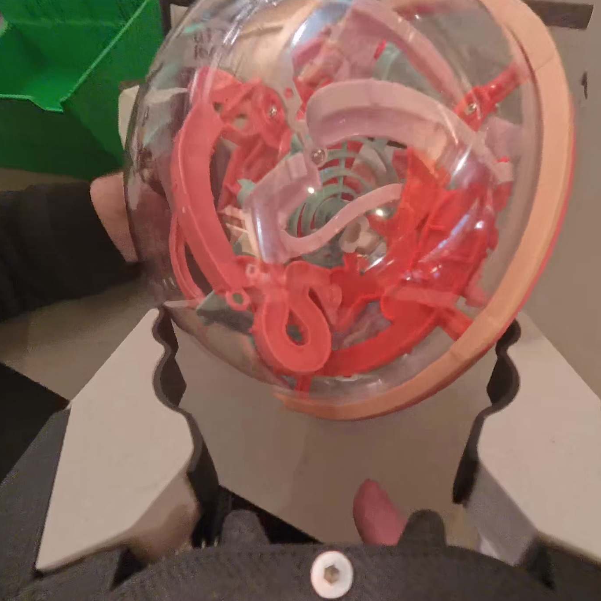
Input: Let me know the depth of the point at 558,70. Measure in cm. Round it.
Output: about 9 cm
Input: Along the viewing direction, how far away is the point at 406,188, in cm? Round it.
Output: about 10 cm
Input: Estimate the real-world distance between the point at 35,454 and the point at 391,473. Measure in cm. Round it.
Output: about 21 cm
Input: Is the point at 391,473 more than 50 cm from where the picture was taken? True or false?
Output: false
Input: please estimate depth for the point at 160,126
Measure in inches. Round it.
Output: about 5 in
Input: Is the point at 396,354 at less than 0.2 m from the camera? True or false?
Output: true
